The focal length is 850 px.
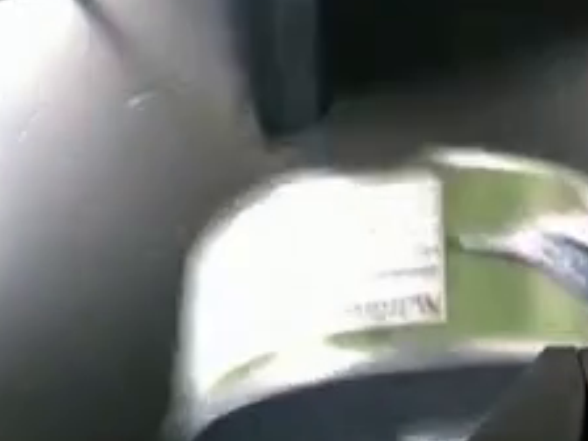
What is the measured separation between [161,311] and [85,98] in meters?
0.080

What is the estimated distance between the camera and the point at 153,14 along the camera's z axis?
0.286 meters

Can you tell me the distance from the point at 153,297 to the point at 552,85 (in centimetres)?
11.9

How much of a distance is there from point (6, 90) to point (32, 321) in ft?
0.274

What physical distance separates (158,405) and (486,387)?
0.401 ft

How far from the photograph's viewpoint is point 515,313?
0.359 feet

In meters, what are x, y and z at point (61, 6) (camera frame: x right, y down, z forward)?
(-0.072, -0.069, 0.302)

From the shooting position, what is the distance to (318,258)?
0.122m

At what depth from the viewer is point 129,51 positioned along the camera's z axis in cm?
28.2

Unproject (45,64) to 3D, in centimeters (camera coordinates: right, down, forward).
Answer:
(-7.4, -4.8, 29.1)

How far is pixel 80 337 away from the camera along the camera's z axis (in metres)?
0.237

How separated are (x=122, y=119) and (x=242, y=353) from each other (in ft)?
0.521

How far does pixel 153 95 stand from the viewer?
10.60 inches

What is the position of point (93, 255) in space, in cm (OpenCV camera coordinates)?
(-5.2, 1.0, 24.9)

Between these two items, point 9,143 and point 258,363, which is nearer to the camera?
point 258,363

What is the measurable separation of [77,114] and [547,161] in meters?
0.143

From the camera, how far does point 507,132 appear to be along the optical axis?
0.220 meters

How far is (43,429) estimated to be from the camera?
0.748ft

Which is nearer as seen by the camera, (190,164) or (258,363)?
(258,363)

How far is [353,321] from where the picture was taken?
115 mm
